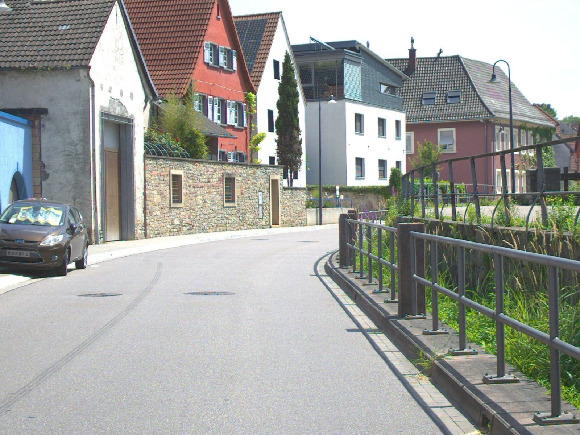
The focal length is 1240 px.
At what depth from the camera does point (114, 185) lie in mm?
39830

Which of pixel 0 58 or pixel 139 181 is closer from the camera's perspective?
pixel 0 58

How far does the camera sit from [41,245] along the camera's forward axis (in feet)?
79.3

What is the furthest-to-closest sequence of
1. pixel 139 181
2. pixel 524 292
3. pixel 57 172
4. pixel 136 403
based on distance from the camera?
pixel 139 181 → pixel 57 172 → pixel 524 292 → pixel 136 403

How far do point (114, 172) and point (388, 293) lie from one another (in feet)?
74.5

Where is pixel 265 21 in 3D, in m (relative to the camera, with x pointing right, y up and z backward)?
(-1.32, 10.42, -66.55)

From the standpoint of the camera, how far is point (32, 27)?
40.6 m

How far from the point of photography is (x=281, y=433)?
26.7 feet

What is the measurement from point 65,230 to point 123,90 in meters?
16.8

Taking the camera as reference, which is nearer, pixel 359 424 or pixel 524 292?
pixel 359 424

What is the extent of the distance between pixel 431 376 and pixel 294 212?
4767 cm

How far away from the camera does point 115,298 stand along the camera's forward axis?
1908cm

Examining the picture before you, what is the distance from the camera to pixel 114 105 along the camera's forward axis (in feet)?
131

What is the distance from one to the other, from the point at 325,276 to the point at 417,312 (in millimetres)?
10672

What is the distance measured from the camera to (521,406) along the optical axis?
27.6 ft

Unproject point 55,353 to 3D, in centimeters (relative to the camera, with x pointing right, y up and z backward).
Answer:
(-233, -134, -1237)

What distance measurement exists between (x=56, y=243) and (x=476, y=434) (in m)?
17.3

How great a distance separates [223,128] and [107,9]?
1294 cm

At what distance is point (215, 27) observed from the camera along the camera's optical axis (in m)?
56.7

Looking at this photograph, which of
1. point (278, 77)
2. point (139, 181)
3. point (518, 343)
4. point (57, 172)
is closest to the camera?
point (518, 343)

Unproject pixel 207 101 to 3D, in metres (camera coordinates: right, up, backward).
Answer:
(-3.36, 4.69, -50.36)

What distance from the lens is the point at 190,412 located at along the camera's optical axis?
8.99 m

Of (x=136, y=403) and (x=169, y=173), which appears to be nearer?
(x=136, y=403)
